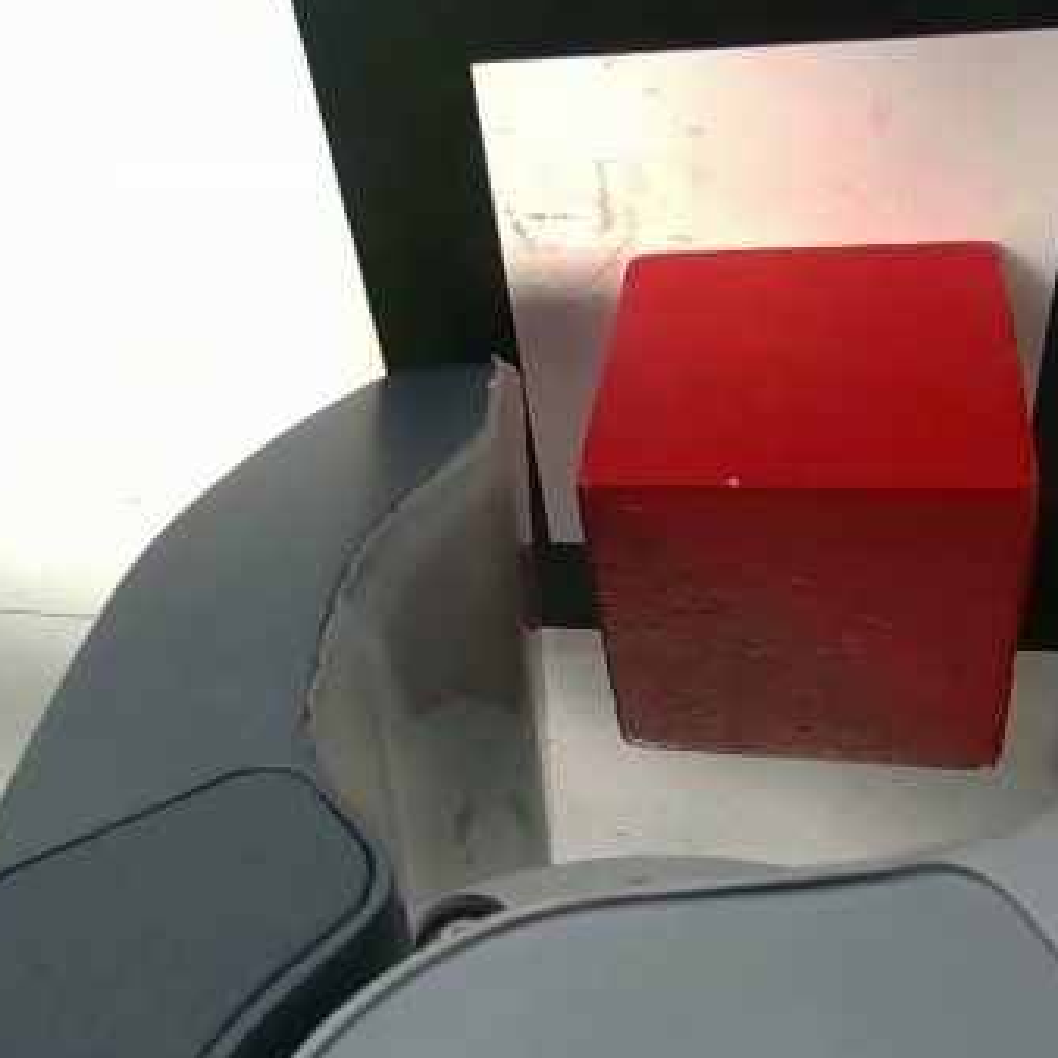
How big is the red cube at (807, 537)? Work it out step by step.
Physical size ≈ 5.3 cm
Edges: (807, 251), (807, 752)
Size in pixels = 752 − 251 = 501 px
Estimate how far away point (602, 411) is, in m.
0.119
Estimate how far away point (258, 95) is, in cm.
13.6
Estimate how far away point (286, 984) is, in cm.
6.3
